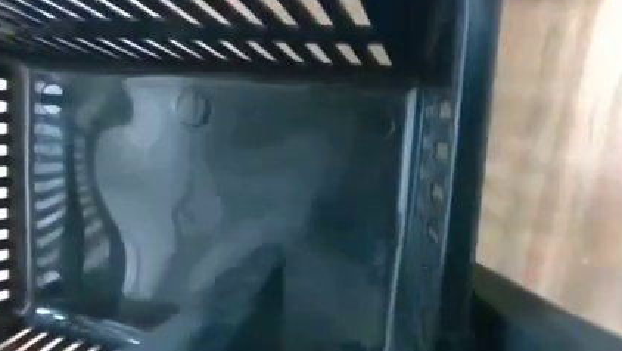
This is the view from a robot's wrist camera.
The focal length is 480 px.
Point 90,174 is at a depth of 152 millimeters.
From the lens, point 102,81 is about 147 millimeters away.
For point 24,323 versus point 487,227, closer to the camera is point 487,227.
